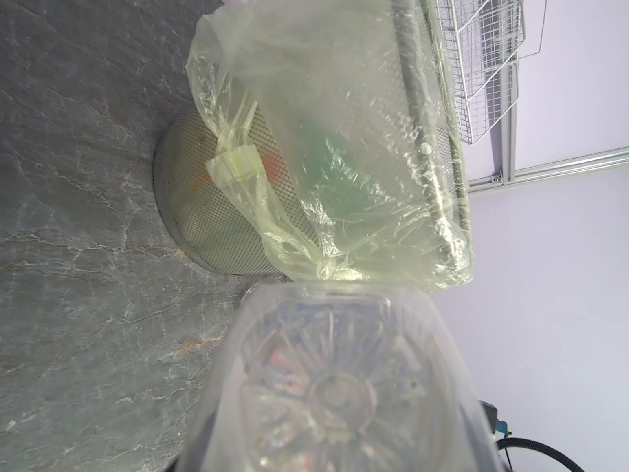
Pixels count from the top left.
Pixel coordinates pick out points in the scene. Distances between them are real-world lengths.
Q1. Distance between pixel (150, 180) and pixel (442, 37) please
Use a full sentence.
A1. Going straight from pixel (150, 180) to pixel (442, 37) covers 14.2 inches.

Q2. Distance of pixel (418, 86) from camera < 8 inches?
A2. yep

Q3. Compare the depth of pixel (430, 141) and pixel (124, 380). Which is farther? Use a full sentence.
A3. Of pixel (430, 141) and pixel (124, 380), the more remote from the camera is pixel (124, 380).

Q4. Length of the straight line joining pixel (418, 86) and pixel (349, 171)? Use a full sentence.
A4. Between pixel (418, 86) and pixel (349, 171), the distance is 2.0 inches.

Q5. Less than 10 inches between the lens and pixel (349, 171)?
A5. yep

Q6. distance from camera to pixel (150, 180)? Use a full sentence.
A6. Pixel (150, 180) sits 12.1 inches from the camera.

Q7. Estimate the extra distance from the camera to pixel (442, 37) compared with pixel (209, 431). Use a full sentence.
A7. With pixel (209, 431) set to zero depth, pixel (442, 37) sits at 9.0 inches.

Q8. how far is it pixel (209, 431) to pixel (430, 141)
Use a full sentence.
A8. Measured in 3D, the distance from pixel (209, 431) to pixel (430, 141) is 5.6 inches.

